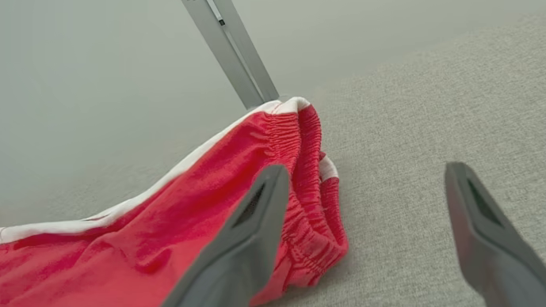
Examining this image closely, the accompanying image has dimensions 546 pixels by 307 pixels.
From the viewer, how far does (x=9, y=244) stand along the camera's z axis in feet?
1.19

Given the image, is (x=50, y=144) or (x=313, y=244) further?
(x=50, y=144)

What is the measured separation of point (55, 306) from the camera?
0.849 ft

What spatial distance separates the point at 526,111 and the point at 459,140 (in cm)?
5.3

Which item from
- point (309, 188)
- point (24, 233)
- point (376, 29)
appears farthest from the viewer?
point (376, 29)

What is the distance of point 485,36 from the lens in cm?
37.7

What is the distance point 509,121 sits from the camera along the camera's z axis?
247 millimetres

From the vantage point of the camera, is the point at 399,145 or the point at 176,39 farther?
the point at 176,39

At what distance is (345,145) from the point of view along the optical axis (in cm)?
31.1

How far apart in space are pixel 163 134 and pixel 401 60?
0.59 meters

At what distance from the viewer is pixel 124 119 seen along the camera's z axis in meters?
0.87

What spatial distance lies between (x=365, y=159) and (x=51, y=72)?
744 mm

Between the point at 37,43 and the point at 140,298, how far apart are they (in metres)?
0.72

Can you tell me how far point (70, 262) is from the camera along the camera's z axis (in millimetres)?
301

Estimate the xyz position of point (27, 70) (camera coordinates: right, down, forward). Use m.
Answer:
(-0.459, -0.158, 0.829)

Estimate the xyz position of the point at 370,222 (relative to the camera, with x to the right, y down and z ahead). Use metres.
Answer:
(0.059, 0.042, 0.233)

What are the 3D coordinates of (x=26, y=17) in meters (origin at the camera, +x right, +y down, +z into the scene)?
(-0.431, -0.243, 0.770)

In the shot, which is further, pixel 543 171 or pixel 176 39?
pixel 176 39

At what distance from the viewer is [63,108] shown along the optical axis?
867 mm

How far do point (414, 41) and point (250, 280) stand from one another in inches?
28.51

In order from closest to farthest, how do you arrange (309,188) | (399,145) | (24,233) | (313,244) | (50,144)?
1. (313,244)
2. (309,188)
3. (399,145)
4. (24,233)
5. (50,144)

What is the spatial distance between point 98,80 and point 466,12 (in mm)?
713

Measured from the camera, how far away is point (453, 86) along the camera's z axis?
1.026 feet
